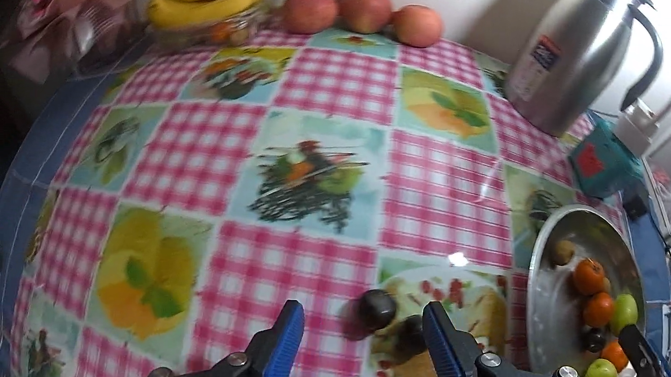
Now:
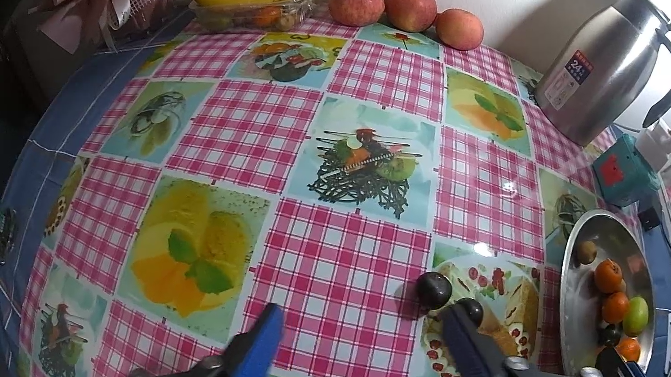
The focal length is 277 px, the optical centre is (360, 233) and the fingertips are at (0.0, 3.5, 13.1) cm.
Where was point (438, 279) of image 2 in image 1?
[381, 298]
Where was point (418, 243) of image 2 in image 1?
[362, 259]
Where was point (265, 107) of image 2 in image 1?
[212, 127]
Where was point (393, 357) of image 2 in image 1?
out of view
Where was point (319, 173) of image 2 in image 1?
[260, 191]
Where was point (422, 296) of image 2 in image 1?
[365, 316]
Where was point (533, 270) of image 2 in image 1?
[499, 278]
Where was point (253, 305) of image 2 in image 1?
[200, 328]
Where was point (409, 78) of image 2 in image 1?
[359, 82]
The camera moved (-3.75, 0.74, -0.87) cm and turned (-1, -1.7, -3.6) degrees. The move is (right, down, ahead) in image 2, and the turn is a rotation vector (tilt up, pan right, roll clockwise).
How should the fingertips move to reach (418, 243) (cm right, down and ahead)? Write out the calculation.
Same point in image 1: (362, 259)
Lens distortion: small
With the camera's turn undone = (362, 259) rotated by (1, 1.7, 3.6) degrees = (369, 254)
Shift in x = 369 − 418 = -49 px
Pixels from centre = 369 − 360 = 9 px
Depth = (focal length × move right − pixels from centre × move ahead) ÷ shift = (277 × (-3.75) − 9 × (-0.87)) ÷ (-49) = (-1038.75 − (-7.83)) ÷ (-49) = -1030.92 ÷ (-49) = 21.0 cm
Right of the camera = (x − centre x) × depth ÷ focal length = (418 − 360) × 21.0 ÷ 277 = 4.4 cm
Down from the camera = (y − centre y) × depth ÷ focal length = (243 − 233) × 21.0 ÷ 277 = 0.8 cm
From the fingertips = (right, down, depth) − fingertips = (4.4, 0.8, 21.0) − (0.0, 3.5, 13.1) = (4.4, -2.7, 7.9) cm
Between the fingers? no
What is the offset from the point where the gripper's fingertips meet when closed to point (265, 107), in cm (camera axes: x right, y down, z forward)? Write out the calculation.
Same point in image 1: (212, 127)
Lens distortion: too large to triangulate
Depth ≈ 23.4 cm
Right of the camera ≈ -9.1 cm
Down from the camera ≈ -12.2 cm
From the fingertips = (right, down, depth) − fingertips = (-9.1, -12.2, 23.4) − (0.0, 3.5, 13.1) = (-9.1, -15.7, 10.3) cm
Between the fingers? no
